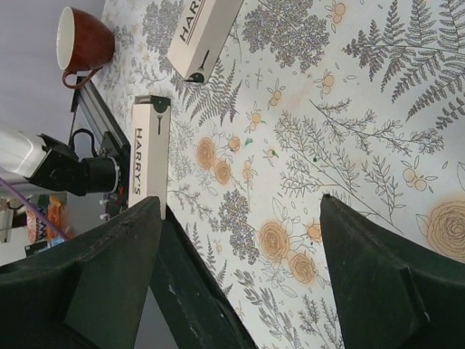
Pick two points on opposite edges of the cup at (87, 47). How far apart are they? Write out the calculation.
Real size ≈ 10.7 cm
Endpoints: (56, 47), (114, 47)
Apparent size = 114 − 56 = 58 px
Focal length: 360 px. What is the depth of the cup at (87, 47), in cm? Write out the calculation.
Distance from the camera = focal length × real size ÷ apparent size = 360 × 10.7 ÷ 58 = 66.4 cm
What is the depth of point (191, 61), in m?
0.409
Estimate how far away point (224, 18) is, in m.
0.395
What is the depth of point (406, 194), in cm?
25.7
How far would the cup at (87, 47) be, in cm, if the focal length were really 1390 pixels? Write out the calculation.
Distance from the camera = focal length × real size ÷ apparent size = 1390 × 10.7 ÷ 58 = 256.4 cm
